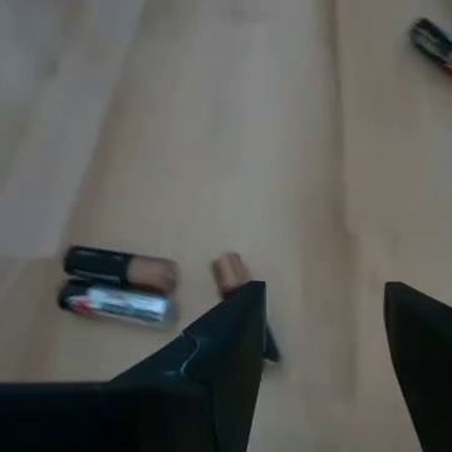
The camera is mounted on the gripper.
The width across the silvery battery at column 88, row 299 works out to 1.3 centimeters.
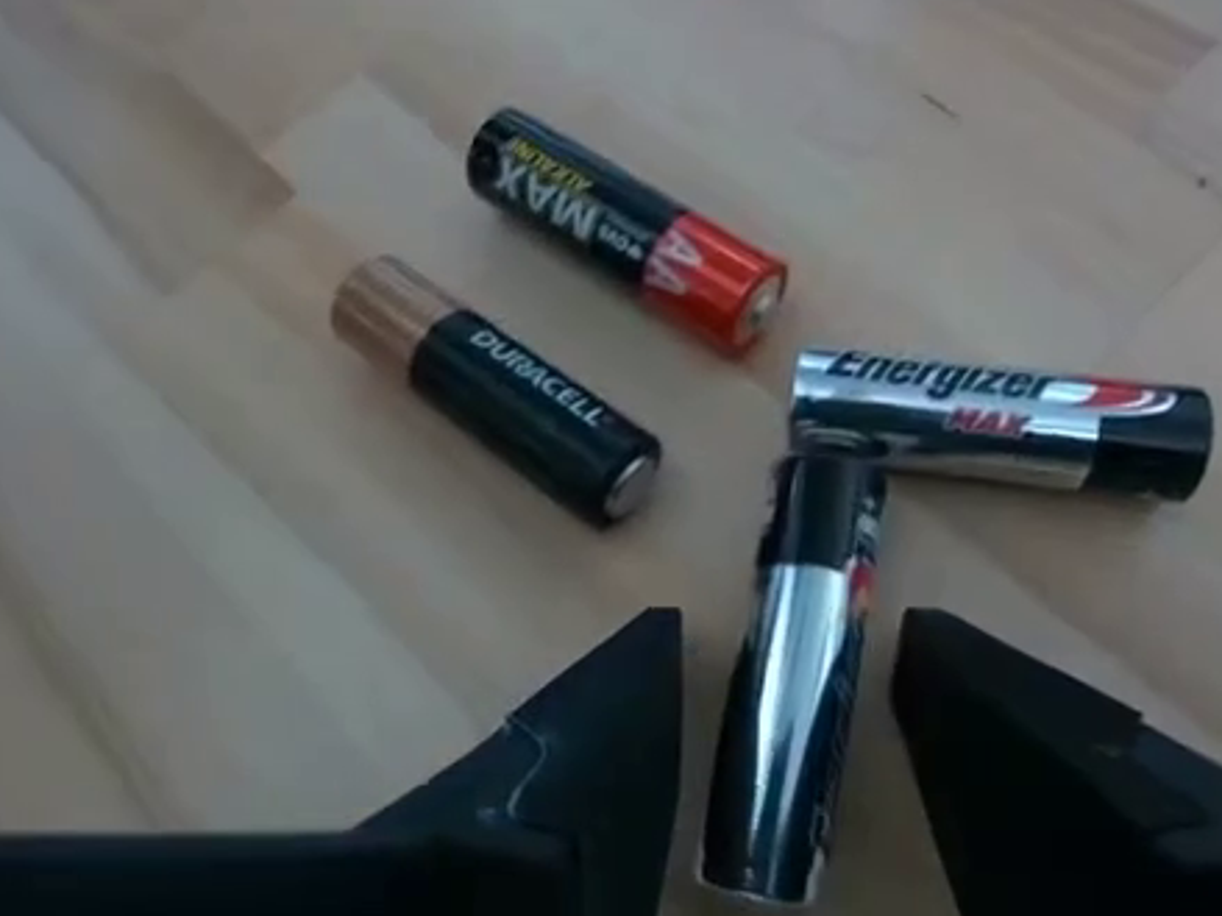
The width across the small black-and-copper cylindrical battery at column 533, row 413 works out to 1.2 centimeters.
